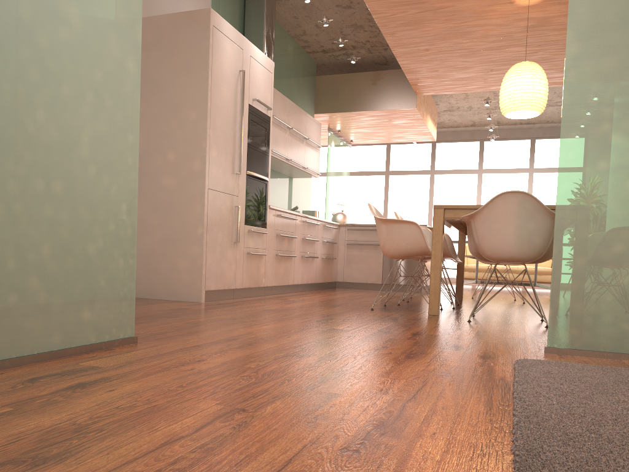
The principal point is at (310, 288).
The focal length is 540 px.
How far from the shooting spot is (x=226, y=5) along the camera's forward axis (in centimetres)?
573

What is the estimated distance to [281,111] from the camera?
6278mm

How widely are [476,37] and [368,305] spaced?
3.25m

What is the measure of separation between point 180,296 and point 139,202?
863 mm

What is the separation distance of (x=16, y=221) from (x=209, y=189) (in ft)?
8.84

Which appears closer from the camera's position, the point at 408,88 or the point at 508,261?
the point at 508,261

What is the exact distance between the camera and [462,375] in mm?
1823

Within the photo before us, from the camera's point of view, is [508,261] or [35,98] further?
[508,261]

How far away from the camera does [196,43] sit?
166 inches

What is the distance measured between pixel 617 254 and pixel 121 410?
2071 millimetres

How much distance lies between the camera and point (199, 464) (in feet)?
3.13

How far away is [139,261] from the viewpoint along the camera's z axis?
448cm

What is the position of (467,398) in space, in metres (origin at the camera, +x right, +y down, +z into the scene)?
(0.44, 0.31, 1.51)

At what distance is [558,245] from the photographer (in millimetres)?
2373

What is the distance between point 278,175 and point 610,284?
213 inches

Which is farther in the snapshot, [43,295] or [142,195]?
[142,195]

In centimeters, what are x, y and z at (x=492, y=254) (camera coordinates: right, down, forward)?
(122, -23, 363)

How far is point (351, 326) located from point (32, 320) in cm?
176

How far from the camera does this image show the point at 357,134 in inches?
375

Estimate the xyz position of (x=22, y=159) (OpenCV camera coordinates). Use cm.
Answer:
(-89, -40, 167)

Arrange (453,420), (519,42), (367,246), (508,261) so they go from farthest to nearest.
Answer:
(367,246), (519,42), (508,261), (453,420)

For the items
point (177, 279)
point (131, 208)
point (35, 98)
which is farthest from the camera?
point (177, 279)

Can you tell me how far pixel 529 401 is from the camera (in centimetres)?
142
